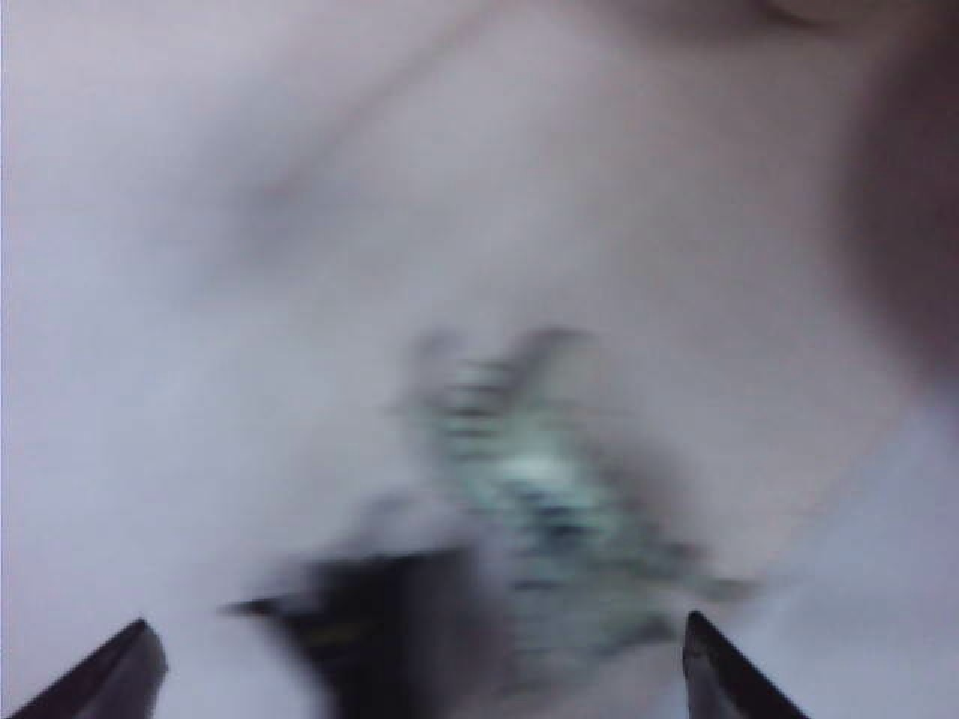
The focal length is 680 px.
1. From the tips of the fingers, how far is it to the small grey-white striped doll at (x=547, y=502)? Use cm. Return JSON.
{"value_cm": 3.6}
